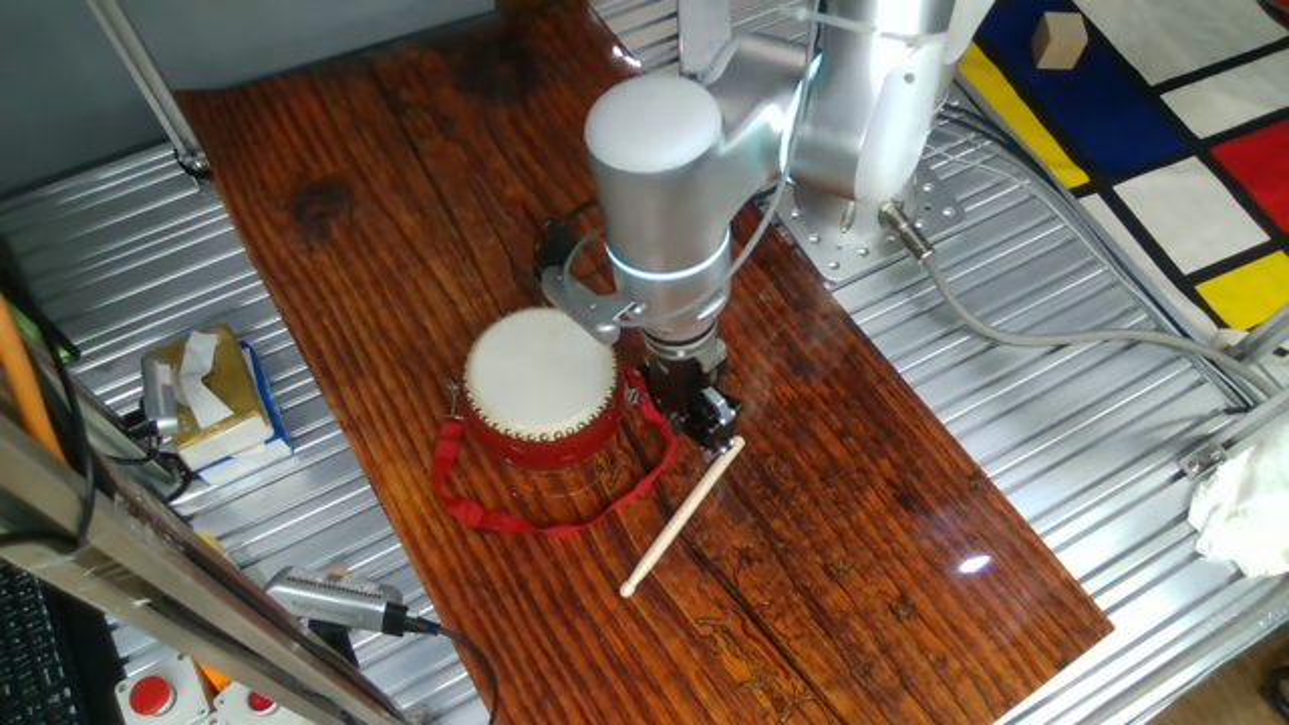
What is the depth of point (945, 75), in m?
0.993
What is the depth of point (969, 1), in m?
0.881
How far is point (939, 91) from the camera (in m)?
1.014
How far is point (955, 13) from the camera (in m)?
0.887
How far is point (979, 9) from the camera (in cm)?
91.4
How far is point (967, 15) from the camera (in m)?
0.901
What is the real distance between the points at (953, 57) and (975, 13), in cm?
6.3
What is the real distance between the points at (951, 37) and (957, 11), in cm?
4.3
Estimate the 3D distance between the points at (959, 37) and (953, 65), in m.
0.055
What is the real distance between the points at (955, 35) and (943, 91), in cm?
10.2
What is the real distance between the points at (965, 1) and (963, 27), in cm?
4.5
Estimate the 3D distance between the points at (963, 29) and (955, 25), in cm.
2.4
